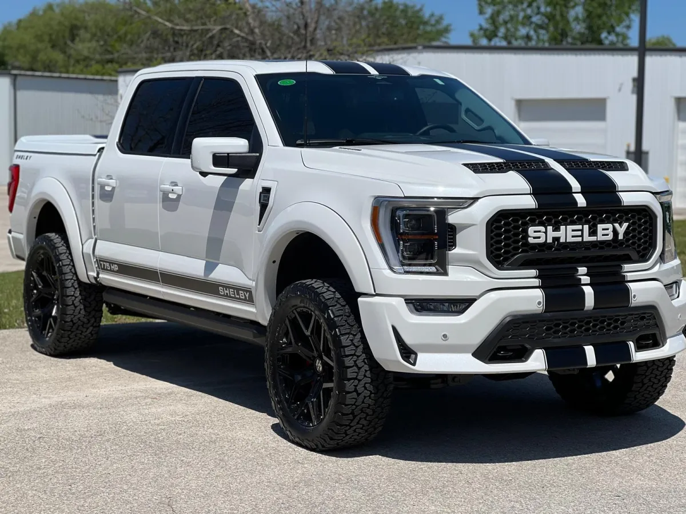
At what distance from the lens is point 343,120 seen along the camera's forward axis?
6.14 m

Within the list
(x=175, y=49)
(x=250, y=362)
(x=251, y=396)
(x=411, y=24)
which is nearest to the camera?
(x=251, y=396)

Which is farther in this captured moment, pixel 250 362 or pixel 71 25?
pixel 71 25

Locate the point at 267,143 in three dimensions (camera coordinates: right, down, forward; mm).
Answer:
(-409, -615, 5914)

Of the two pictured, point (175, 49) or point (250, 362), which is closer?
point (250, 362)

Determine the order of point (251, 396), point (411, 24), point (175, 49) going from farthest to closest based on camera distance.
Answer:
point (411, 24)
point (175, 49)
point (251, 396)

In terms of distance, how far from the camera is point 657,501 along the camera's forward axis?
4.56 m

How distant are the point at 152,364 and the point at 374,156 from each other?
10.5 feet

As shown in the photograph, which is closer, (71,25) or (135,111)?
(135,111)

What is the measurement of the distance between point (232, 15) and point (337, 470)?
1927cm

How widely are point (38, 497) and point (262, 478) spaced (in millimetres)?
964

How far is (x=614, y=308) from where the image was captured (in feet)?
16.9

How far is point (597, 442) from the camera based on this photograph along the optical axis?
557 cm

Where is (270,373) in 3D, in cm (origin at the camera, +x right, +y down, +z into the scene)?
(-37, 60, 560)

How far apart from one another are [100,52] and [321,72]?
6102cm

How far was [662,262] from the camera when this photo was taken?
17.8 ft

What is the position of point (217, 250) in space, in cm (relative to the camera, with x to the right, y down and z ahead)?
(-71, -4, 617)

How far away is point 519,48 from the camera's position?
93.1ft

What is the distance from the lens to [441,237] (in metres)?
4.89

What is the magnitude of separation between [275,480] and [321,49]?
57.8ft

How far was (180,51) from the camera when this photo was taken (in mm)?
23953

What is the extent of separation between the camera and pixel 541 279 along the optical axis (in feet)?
16.4

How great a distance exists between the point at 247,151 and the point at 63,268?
244cm
